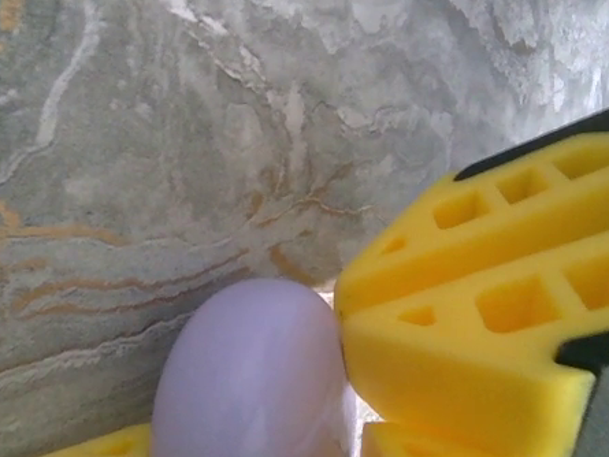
- Now find how far pixel (461, 64) is from pixel (65, 263). I need it in cm. Tell me briefly.
- It comes to 12.1 centimetres.
- Now find how far pixel (374, 268) is from pixel (359, 390). I need it in cm. Tell me briefly.
- It comes to 2.2 centimetres.
- Now find how far pixel (594, 433) is from pixel (30, 82). I need it in cm. Tell me briefly.
- It comes to 8.4 centimetres.
- From where the camera is, is pixel (296, 63) the more distant one compared to pixel (30, 82)? (yes/no)
- Yes
